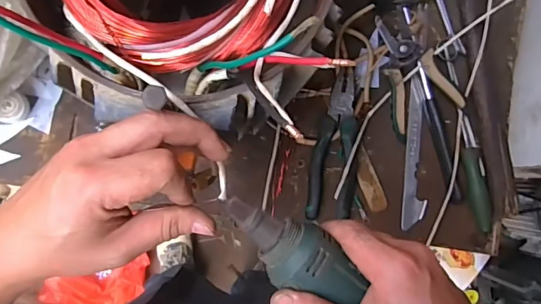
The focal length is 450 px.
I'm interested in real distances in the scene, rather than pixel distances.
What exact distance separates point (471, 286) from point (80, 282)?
3.692ft

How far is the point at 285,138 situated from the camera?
0.558m

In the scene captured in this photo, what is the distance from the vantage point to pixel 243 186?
1.831 feet

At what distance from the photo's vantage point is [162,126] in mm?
258

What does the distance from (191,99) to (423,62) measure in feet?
1.181

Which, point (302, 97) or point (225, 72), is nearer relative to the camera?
point (225, 72)

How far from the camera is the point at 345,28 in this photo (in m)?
0.564

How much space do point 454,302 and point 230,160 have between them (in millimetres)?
358

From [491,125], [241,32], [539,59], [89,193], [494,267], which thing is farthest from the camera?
[494,267]

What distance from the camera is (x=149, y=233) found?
26.5 centimetres

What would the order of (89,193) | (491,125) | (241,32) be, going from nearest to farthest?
(89,193), (241,32), (491,125)

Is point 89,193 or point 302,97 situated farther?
point 302,97

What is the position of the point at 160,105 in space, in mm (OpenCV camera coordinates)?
(-63, -27, 254)

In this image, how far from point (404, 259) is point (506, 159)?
0.359m

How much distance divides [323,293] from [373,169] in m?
0.310

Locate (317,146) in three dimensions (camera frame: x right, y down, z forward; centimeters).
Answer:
(5.8, -0.7, 55.0)

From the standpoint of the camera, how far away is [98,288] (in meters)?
1.286

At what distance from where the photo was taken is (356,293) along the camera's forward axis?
0.929 feet

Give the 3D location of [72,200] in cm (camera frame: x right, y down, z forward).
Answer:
(-10.4, 2.6, 23.5)

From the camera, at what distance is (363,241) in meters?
0.282

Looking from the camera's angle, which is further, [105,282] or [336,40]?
[105,282]

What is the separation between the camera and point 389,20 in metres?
0.579

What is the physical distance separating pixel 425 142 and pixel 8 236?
0.474 m
